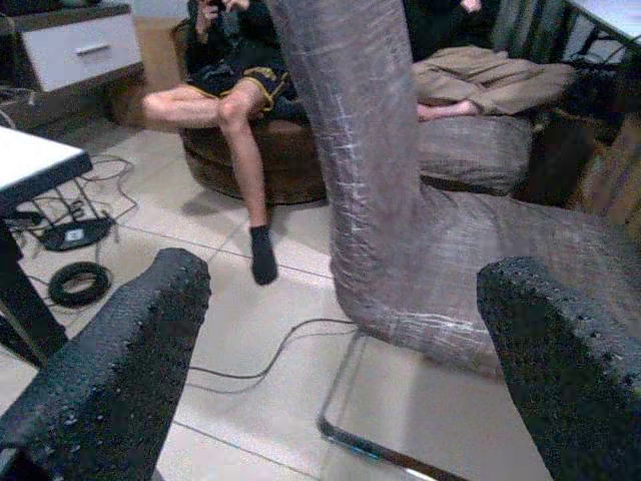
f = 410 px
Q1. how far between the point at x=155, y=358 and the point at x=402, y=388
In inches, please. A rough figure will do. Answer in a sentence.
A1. It's about 39 in.

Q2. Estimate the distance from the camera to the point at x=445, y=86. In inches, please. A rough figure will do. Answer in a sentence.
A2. That's 47 in.

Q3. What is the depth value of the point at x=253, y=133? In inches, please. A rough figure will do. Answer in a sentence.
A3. It's about 55 in away.

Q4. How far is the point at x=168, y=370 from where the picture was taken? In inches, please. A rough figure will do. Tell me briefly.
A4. 3 in, roughly.

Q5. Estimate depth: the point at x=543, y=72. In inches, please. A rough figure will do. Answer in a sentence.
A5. I'd say 47 in.

